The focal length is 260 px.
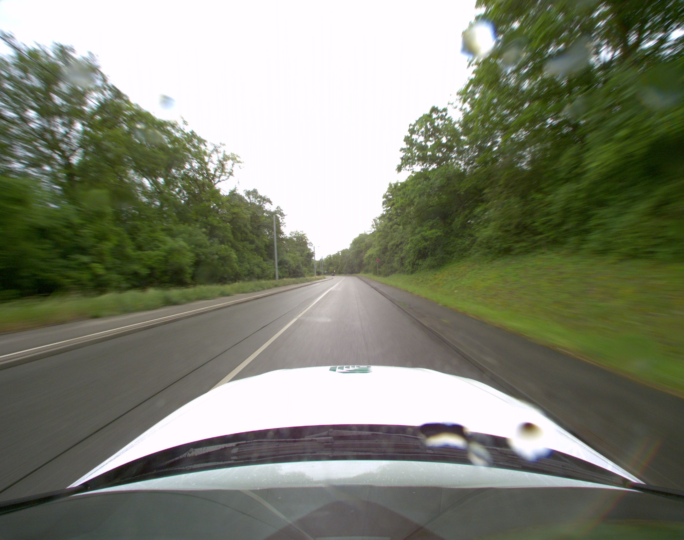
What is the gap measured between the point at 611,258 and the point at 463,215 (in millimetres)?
13086

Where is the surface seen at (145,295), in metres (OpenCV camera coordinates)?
(-9.10, 1.21, 11.55)

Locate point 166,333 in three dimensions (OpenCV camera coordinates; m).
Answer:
(-4.71, 1.69, 6.70)

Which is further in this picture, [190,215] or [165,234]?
[190,215]

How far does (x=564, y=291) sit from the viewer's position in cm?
770

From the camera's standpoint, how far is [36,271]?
1053cm

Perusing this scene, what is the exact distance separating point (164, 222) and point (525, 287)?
24.1 m

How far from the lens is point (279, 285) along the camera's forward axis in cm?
2974

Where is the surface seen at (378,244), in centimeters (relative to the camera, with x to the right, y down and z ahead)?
(632, -468, 5070)

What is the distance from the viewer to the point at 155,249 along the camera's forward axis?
656 inches

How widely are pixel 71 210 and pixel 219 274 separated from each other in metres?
12.3

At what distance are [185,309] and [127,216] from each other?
1472cm

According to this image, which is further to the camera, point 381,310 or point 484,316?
point 381,310

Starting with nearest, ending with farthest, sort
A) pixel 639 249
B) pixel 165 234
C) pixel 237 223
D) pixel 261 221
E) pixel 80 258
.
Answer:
pixel 639 249, pixel 80 258, pixel 165 234, pixel 237 223, pixel 261 221

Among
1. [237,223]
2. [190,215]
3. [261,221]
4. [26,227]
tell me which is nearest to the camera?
[26,227]

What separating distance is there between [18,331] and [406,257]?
1120 inches

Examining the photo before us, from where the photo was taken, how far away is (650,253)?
710cm

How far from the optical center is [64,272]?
36.7ft

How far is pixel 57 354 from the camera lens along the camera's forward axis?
4951mm

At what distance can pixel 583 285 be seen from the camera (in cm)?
733

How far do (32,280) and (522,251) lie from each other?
2254 centimetres

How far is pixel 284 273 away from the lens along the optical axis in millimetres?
44901
